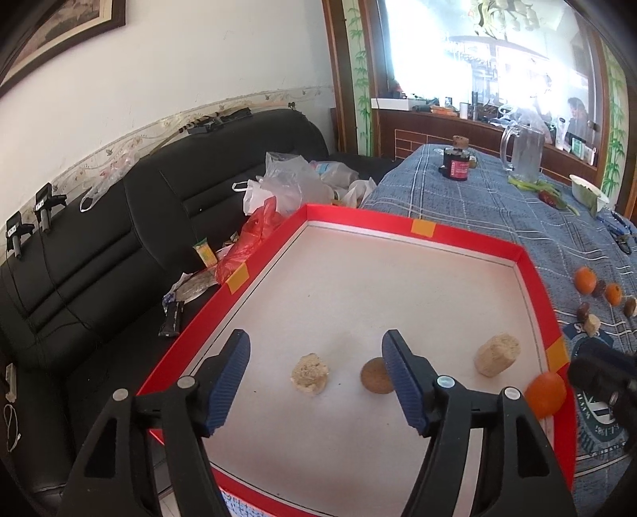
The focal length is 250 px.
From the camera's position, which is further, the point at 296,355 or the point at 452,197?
the point at 452,197

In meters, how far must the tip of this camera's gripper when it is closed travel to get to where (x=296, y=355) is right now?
0.04

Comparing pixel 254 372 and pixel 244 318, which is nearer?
pixel 254 372

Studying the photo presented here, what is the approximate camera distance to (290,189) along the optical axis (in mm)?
694

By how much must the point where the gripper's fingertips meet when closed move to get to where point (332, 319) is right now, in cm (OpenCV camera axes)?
(1.2, 0.2, 4.8)

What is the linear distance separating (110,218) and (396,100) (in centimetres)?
131.4

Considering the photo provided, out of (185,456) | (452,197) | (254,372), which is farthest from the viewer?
(452,197)

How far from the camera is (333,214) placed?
0.27 meters

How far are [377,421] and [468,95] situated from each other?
144.2 cm

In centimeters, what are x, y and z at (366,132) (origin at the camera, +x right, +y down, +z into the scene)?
(31.4, -86.1, 135.0)

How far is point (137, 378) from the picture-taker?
49.1 centimetres

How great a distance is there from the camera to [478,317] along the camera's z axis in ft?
0.55

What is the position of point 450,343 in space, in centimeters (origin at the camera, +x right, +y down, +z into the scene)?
(9.8, 5.4, 15.4)

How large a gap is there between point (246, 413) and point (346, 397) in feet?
0.20

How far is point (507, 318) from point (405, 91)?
146.1 centimetres

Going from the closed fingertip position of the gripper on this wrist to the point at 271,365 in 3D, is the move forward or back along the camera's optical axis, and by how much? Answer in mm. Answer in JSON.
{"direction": "forward", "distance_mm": 20}

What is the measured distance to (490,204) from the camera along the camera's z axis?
0.33 m

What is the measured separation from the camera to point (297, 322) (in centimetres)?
17.8

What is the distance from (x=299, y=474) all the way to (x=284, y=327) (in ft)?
0.34

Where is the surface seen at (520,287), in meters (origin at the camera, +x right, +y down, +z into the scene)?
(0.212, 0.019, 0.188)

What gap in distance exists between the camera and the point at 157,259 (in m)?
0.73

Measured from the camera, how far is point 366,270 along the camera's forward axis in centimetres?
22.1

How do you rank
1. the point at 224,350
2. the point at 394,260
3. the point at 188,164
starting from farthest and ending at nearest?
the point at 188,164 > the point at 394,260 > the point at 224,350

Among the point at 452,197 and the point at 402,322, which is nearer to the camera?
the point at 402,322

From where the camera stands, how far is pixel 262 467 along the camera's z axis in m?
0.10

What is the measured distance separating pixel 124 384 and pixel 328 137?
173.5 cm

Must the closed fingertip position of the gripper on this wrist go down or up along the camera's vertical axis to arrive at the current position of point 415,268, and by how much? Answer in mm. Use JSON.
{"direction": "up", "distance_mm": 36}
